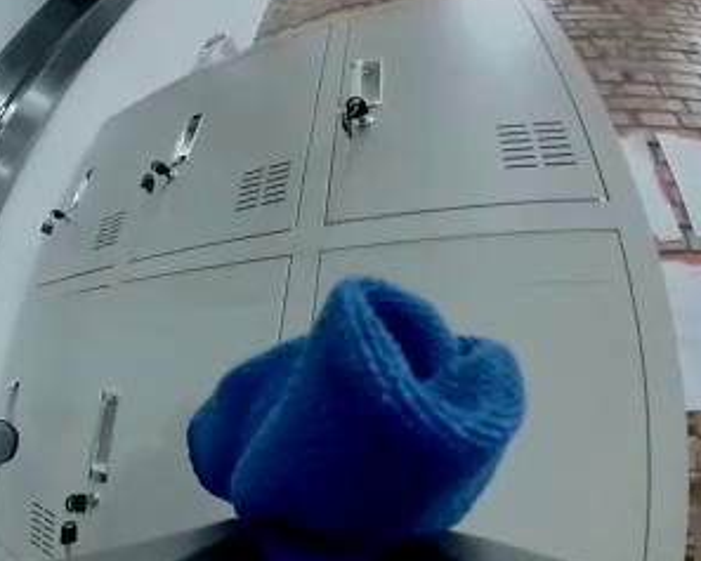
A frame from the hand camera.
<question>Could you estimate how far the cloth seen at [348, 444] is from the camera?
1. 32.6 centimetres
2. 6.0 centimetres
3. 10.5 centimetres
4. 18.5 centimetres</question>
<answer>2. 6.0 centimetres</answer>
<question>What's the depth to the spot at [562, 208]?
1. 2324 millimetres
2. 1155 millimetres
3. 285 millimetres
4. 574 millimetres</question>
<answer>3. 285 millimetres</answer>
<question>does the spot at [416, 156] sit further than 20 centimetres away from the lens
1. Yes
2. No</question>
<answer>1. Yes</answer>
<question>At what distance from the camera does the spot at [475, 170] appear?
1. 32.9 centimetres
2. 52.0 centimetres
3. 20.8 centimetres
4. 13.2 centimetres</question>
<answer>1. 32.9 centimetres</answer>
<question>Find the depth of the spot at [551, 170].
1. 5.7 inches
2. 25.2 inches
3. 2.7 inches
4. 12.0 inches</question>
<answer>4. 12.0 inches</answer>
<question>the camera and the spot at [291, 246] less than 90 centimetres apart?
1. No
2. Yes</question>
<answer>2. Yes</answer>
